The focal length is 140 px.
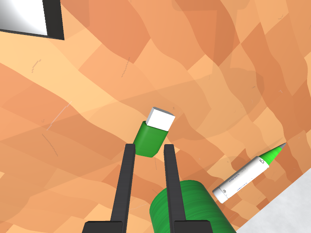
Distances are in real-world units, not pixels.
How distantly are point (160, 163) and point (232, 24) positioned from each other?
14.4cm

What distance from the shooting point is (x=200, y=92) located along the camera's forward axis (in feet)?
0.442

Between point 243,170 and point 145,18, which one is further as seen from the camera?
point 243,170

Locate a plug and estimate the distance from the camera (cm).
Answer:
(153, 132), 12.3 cm

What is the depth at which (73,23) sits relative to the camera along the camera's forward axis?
0.090 m

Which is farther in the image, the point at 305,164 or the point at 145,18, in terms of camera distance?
the point at 305,164

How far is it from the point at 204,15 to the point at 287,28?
90 mm

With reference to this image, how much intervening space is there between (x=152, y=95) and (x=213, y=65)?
0.060 meters

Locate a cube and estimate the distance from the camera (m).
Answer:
(32, 18), 0.063 m

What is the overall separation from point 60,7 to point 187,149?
15.4cm

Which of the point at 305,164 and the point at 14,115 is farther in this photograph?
the point at 305,164

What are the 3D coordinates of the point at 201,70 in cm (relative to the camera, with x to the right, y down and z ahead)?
(4.0, -4.0, 12.6)

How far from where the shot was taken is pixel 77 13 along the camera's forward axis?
0.289 ft

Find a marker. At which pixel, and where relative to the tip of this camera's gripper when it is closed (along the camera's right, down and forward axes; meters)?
(245, 174), offset (0.122, 0.051, 0.073)

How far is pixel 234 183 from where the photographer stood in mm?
188

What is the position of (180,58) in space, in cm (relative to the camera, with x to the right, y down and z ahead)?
(2.0, -4.7, 11.7)

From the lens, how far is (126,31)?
99mm

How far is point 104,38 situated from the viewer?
97 mm

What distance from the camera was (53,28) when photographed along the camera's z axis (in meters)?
0.073

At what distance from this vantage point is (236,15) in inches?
4.55
